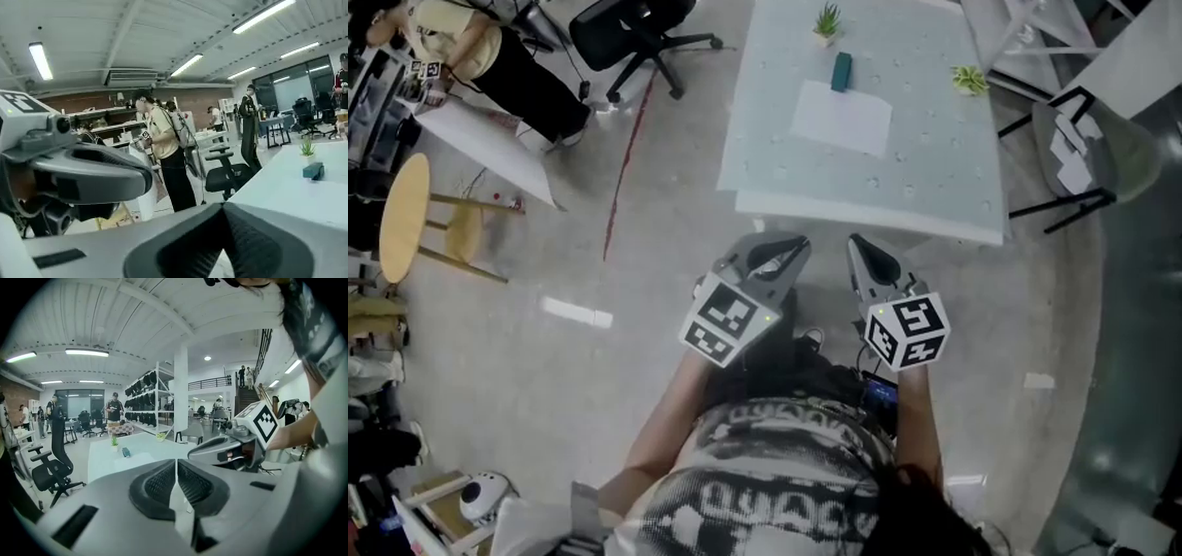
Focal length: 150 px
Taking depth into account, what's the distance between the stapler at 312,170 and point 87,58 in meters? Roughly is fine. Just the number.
4.1
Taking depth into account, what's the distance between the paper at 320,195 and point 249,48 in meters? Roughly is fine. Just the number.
4.8
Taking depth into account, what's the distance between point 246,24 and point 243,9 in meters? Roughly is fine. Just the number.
0.4
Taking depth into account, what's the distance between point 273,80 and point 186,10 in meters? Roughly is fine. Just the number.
3.9
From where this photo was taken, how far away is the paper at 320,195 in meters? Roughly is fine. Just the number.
0.3
